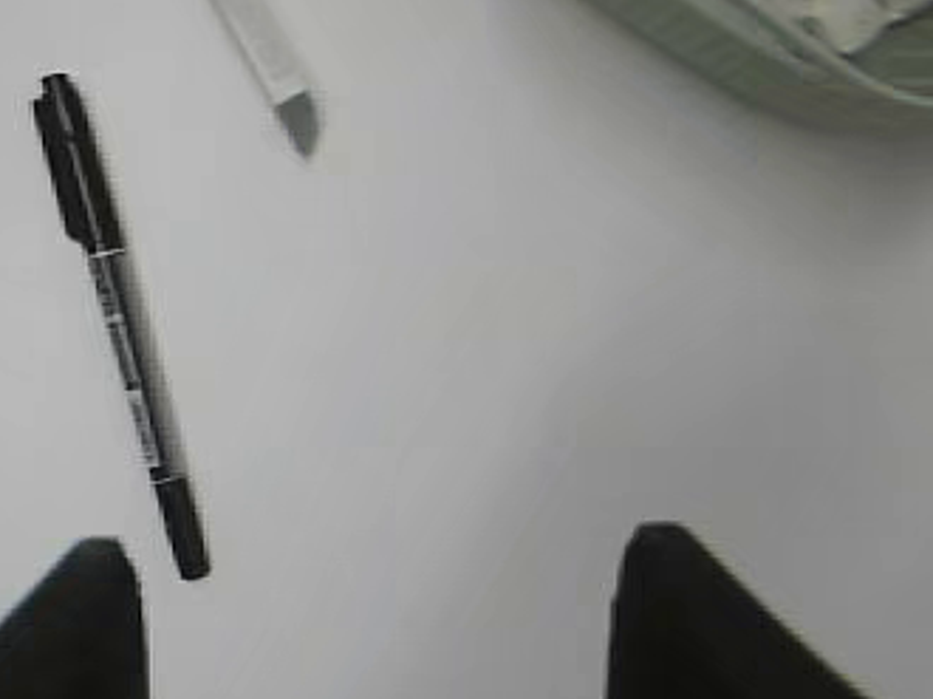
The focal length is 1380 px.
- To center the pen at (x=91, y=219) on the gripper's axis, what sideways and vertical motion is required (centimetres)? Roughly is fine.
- Left: 7 cm / down: 4 cm.
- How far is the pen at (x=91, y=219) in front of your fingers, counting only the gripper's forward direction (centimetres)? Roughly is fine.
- About 25 cm.
